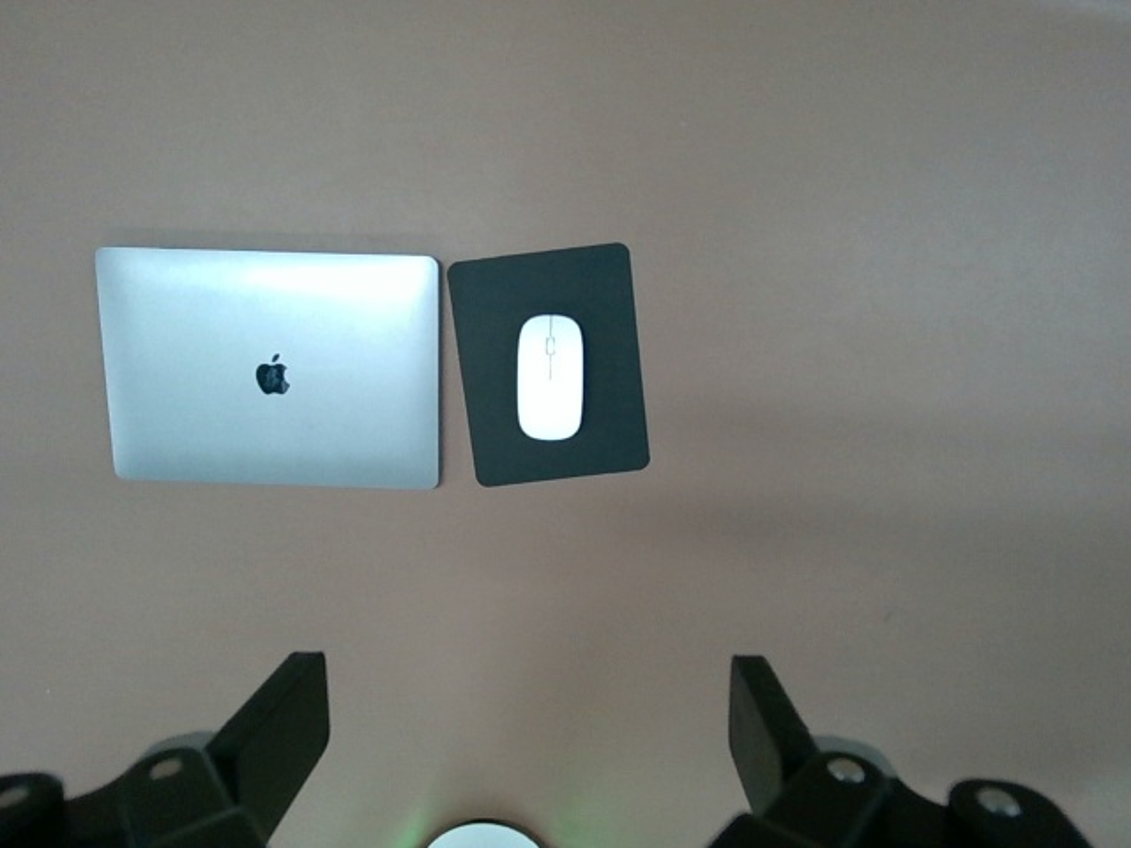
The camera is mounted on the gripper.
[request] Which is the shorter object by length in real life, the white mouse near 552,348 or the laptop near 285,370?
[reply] white mouse
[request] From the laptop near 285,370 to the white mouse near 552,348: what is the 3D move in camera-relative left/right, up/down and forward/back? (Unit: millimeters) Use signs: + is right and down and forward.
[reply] (+242, -17, -13)
